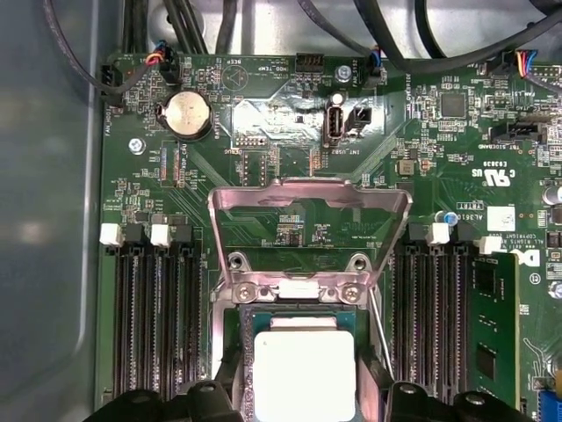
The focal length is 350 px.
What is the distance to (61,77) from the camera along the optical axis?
0.133 m

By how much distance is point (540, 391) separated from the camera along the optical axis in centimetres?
15.8

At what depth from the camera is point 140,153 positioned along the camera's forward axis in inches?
6.28

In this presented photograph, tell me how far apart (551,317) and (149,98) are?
0.697 feet

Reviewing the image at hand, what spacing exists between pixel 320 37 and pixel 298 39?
0.44 inches

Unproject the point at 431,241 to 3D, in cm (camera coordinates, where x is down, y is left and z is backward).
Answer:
(1.1, -6.3, -14.3)

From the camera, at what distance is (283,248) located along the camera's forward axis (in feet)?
0.522

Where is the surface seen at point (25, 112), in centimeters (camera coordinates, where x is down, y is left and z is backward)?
(-3.4, 8.4, -11.4)

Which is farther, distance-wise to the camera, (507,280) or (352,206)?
(352,206)

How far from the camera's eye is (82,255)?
14.9cm

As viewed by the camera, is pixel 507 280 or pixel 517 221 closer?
pixel 507 280

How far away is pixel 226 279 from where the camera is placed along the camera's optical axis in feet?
0.509

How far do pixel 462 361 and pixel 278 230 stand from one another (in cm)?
10.1

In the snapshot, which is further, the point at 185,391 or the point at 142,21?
the point at 142,21

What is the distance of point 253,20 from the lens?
7.02 inches

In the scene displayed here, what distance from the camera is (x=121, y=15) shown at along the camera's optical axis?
17.7 centimetres

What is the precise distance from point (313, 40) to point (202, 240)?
0.115m

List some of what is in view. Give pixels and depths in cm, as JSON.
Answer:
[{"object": "motherboard socket", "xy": [248, 352], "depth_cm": 14.9}, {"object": "cpu", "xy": [303, 370], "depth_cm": 13.7}]
